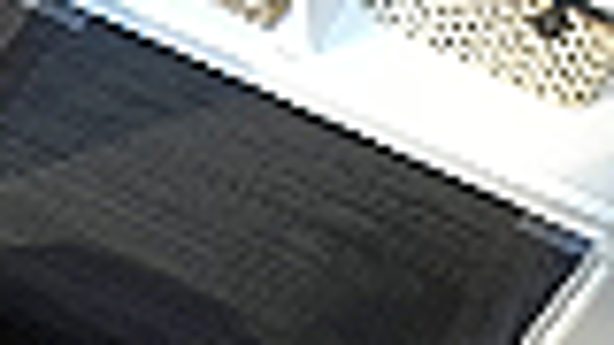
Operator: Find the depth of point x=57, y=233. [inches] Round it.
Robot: Its depth is about 33 inches.
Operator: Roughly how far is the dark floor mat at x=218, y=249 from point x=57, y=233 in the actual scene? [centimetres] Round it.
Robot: Straight line: 19 centimetres.
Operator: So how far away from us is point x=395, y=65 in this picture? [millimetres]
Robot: Approximately 796 millimetres.
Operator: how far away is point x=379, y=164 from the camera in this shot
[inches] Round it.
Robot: Point x=379, y=164 sits about 33 inches away.
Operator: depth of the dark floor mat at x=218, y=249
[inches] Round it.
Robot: Depth: 32 inches.
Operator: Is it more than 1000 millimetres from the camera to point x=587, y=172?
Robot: no
